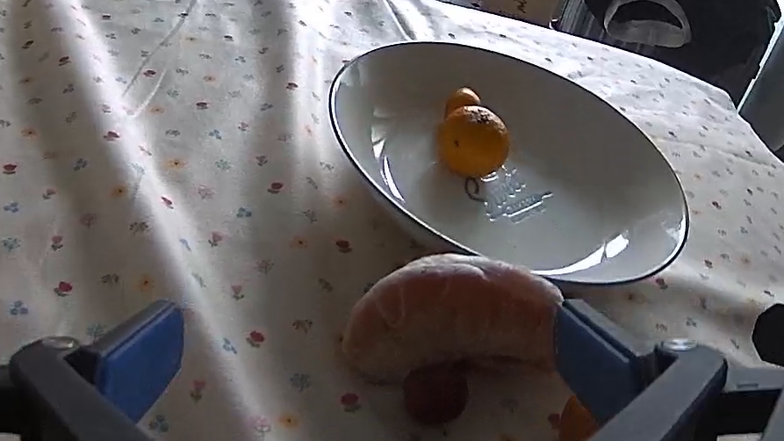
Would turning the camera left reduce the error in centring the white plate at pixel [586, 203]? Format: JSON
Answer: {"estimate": "no"}
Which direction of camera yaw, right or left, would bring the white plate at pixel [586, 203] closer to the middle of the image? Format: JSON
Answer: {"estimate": "right"}
